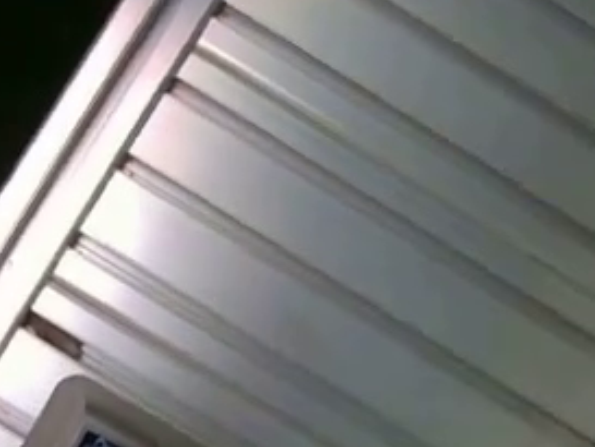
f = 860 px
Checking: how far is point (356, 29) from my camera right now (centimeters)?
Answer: ~40.0cm
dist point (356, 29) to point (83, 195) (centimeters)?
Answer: ~14.1cm
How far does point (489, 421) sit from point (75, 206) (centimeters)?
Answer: ~20.3cm
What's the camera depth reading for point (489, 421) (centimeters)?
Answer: ~39.0cm
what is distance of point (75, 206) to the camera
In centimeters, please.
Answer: ~36.4cm
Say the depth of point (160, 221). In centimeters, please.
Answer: ~37.1cm
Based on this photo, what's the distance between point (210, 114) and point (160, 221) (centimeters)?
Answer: ~5.2cm
